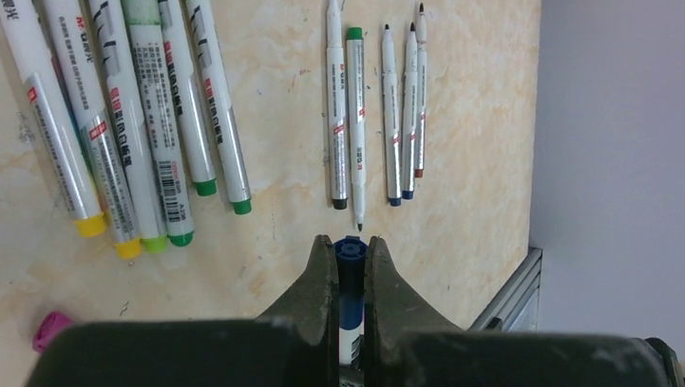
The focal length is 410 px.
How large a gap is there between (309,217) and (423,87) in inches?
5.70

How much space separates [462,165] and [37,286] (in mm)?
360

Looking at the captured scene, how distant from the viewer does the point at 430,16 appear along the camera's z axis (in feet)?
1.09

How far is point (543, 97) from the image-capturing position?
0.64 meters

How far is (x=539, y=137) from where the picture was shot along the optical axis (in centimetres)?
66.2

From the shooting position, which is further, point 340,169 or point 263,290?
point 340,169

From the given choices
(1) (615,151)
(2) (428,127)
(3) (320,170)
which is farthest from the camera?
(1) (615,151)

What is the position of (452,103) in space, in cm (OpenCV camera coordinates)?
(10.4, -8.5, 38.5)

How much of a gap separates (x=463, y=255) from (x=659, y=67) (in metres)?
0.39

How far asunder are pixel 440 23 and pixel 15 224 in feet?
1.06

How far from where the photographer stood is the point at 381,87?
11.64 inches

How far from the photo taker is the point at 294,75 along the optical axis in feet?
0.76

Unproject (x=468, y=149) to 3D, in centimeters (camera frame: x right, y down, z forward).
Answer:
(13.3, -4.6, 42.7)

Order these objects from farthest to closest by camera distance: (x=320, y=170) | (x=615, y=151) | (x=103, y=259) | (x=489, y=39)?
(x=615, y=151) → (x=489, y=39) → (x=320, y=170) → (x=103, y=259)

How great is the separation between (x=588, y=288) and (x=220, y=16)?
73.3 centimetres

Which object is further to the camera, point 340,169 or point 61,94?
point 340,169

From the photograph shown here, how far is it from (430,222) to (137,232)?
0.894 feet

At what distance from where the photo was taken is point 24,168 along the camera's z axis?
0.14m

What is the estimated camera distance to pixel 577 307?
71.1 cm

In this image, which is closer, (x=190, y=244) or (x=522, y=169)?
(x=190, y=244)

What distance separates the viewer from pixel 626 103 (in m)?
0.57

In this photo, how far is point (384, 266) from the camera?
4.34 inches

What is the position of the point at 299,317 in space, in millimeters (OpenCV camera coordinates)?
(-8, 24, 78)
